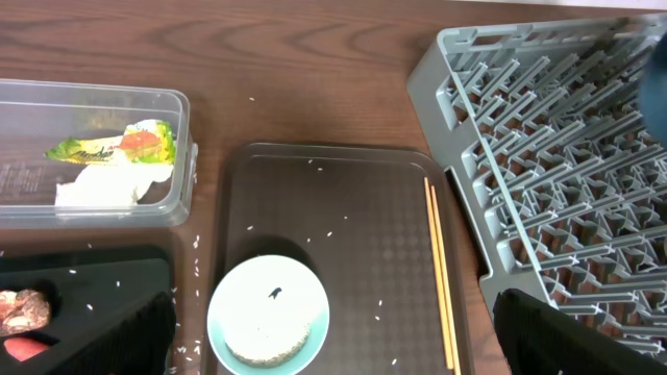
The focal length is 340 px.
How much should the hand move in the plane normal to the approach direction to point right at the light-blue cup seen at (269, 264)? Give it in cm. Go 7.2 centimetres to the left and 16.3 centimetres down.
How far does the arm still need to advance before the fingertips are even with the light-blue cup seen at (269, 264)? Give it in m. Around 0.221 metres forward.
